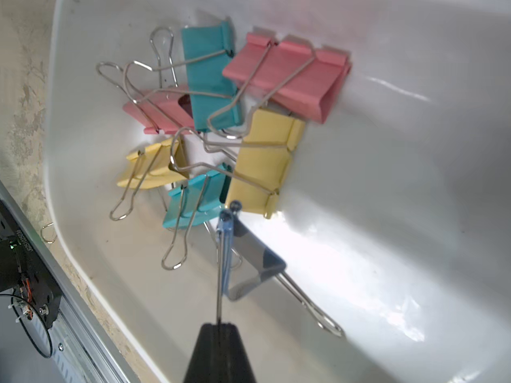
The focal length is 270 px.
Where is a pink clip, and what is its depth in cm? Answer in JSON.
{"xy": [308, 94], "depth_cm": 11.5}
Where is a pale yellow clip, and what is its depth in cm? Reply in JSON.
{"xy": [160, 176], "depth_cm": 17.7}
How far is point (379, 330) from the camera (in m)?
0.131
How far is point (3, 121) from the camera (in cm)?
38.0
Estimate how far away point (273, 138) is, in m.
0.134
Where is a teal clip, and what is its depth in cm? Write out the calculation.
Location: (211, 203)
Opposite edges: (187, 183), (205, 221)
Span in the image = sqrt((205 - 187)^2 + (221 - 183)^2) = 42 px
Real span: about 2.6 cm
Distance = focal length * real span / span in the image = 270 * 2.6 / 42 = 16.7 cm
